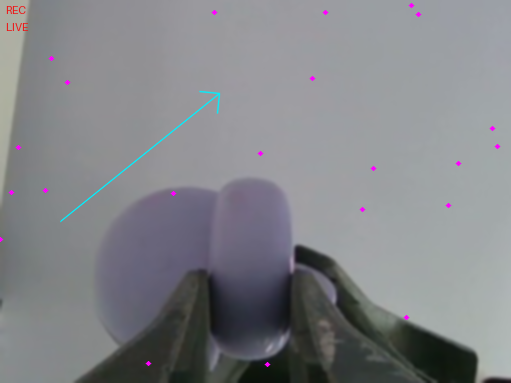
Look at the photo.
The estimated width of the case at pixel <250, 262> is 0.019 m.
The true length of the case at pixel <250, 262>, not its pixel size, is 0.042 m.
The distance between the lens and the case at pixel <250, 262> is 0.140 m.
